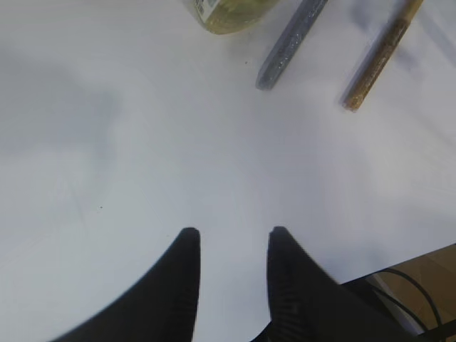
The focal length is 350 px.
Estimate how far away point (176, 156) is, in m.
0.300
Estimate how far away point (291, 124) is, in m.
0.324
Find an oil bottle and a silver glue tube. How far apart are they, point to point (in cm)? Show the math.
Oil bottle: at (229, 13), depth ≈ 25.7 cm
Silver glue tube: at (291, 43), depth ≈ 31.1 cm
Offset across the image ≈ 5.5 cm
Depth offset = 31.1 − 25.7 = 5.4 cm
Straight-line distance = √(offset across the image² + depth offset²) = √(5.5² + 5.4²) = 7.7 cm
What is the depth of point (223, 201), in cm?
31.3
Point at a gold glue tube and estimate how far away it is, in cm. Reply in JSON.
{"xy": [382, 50], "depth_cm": 33.6}
